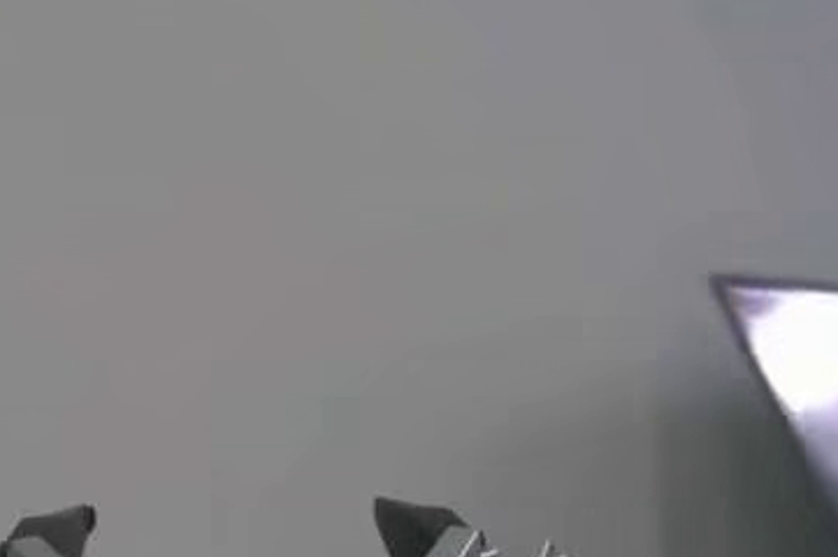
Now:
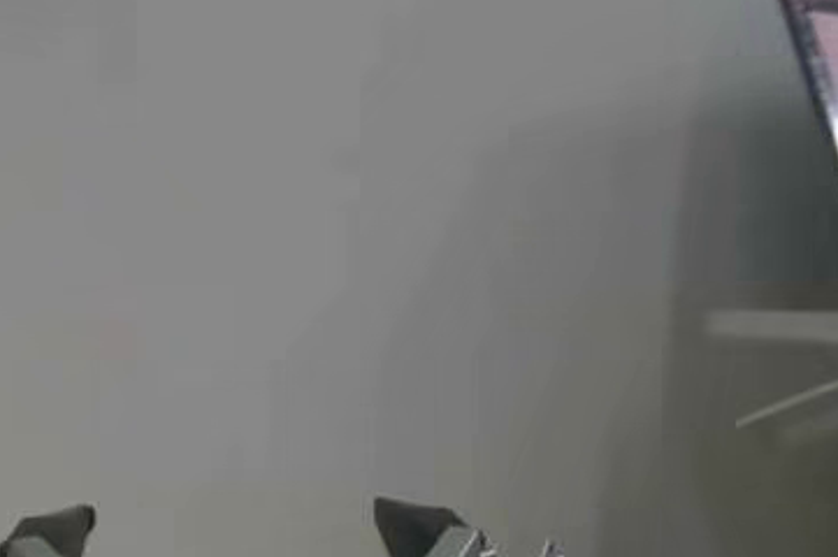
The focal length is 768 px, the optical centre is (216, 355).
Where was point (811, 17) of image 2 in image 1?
[748, 321]
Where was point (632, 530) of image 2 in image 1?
out of view
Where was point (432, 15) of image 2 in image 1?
[382, 324]
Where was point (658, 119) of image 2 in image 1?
[619, 411]
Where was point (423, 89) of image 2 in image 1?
[379, 396]
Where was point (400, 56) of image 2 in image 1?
[353, 366]
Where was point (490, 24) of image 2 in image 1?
[441, 329]
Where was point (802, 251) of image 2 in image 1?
[789, 537]
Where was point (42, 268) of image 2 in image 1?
out of view
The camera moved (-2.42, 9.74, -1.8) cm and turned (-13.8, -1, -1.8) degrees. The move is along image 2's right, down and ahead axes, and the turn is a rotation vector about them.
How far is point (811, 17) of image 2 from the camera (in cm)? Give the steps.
In image 1: (748, 321)
Lens distortion: too large to triangulate
Estimated depth: about 52.5 cm
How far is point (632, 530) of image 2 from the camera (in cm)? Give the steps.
In image 1: out of view, so can't triangulate
Estimated depth: about 62.2 cm
